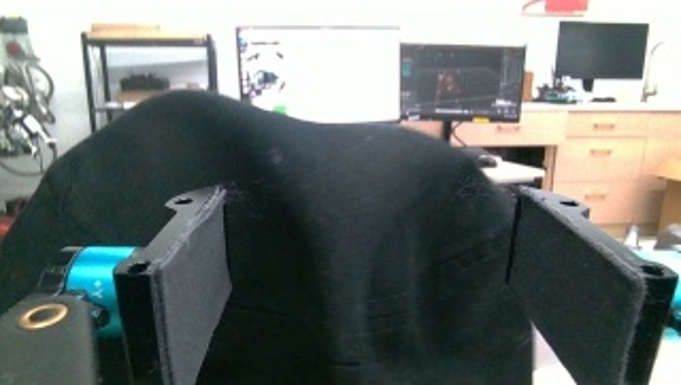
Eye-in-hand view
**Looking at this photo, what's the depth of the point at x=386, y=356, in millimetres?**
137

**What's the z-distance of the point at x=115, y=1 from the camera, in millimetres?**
2687

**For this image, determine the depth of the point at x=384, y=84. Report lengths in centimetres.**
186.0

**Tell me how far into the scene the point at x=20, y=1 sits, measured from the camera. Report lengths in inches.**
101.2

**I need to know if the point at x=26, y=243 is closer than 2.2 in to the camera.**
no

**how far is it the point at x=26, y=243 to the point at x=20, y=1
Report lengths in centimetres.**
319.6

